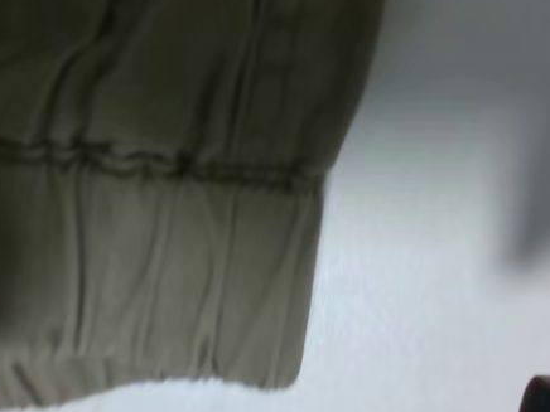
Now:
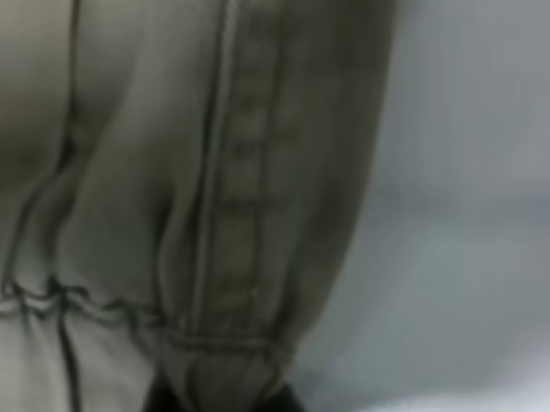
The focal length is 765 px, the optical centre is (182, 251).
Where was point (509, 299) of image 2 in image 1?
[530, 144]
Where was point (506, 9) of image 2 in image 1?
out of view
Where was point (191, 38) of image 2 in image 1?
out of view
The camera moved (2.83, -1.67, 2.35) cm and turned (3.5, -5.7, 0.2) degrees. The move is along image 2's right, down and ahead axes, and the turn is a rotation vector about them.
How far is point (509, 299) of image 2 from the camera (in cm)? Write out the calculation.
In image 1: (530, 144)
Lens distortion: small
Corrected for the turn = (530, 144) rotated by (-3.5, 5.7, -0.2) degrees = (623, 186)
Disparity in x = 623 − 509 = 114 px
Pixels from centre = 623 − 182 = 441 px
Depth = (focal length × move right − pixels from centre × move ahead) / disparity = (765 × 2.83 − 441 × 2.35) / 114 = (2164.95 − 1036.35) / 114 = 1128.6 / 114 = 9.9 cm
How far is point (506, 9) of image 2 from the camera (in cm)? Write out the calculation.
In image 1: out of view, so can't triangulate
Depth by eye ≈ 8.8 cm
